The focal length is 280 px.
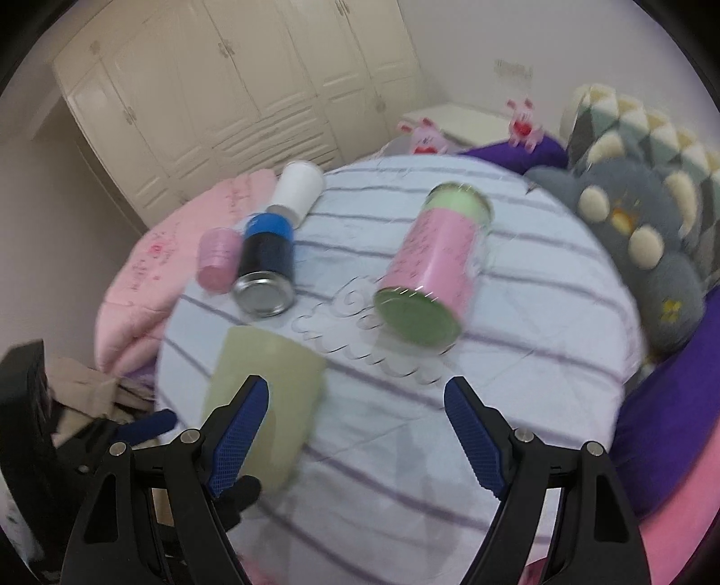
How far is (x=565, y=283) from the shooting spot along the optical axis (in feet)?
0.623

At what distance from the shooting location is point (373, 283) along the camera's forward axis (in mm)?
263

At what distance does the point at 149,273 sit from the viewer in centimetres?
84.7

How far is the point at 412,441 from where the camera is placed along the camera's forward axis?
0.164 metres

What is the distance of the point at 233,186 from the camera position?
123.7 cm

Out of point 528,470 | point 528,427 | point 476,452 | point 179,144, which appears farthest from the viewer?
point 179,144

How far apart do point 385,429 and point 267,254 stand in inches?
7.52

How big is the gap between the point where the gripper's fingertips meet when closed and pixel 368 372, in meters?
0.080

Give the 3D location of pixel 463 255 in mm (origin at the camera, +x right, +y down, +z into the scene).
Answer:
(74, -36, 179)

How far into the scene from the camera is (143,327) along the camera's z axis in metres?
0.767

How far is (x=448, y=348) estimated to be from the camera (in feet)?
0.649

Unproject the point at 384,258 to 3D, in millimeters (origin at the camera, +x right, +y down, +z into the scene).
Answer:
(30, -50, 279)

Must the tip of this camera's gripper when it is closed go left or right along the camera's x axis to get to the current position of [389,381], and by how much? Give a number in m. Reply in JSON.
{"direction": "right", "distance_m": 0.024}

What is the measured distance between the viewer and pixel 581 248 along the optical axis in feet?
0.671

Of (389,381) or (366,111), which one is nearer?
(389,381)

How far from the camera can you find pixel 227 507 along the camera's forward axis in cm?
9.8

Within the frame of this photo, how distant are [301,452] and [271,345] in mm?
87

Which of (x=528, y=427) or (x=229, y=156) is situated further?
(x=229, y=156)

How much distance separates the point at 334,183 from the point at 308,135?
1.589 meters

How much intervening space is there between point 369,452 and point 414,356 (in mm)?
78

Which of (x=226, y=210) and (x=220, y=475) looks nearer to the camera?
(x=220, y=475)

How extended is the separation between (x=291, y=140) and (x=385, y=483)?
78.62 inches

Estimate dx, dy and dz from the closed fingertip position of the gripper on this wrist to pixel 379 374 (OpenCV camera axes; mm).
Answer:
(17, 13, 74)

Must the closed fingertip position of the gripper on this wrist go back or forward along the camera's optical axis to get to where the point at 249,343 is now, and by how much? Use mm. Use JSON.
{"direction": "forward", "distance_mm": 31}

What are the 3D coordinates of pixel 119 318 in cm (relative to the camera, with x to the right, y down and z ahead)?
(-86.1, 3.9, 74.3)

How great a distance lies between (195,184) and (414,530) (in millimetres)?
2159

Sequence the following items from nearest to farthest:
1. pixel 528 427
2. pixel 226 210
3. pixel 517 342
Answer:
pixel 528 427 → pixel 517 342 → pixel 226 210
